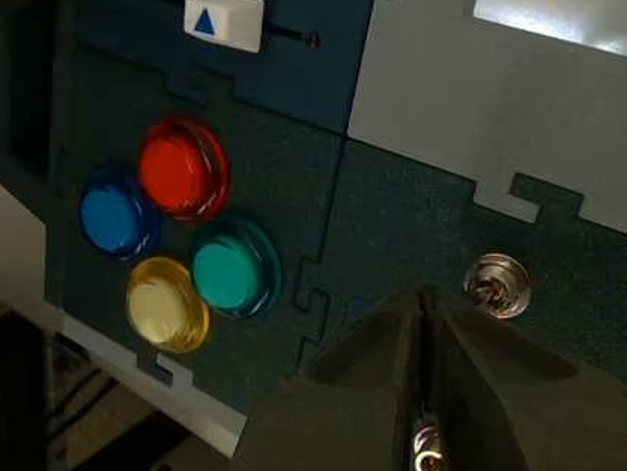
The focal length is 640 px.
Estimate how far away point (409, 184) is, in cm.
16.6
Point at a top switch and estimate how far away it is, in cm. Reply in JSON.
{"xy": [223, 17], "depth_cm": 16.0}
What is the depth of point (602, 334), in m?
0.15
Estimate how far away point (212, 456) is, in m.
0.50
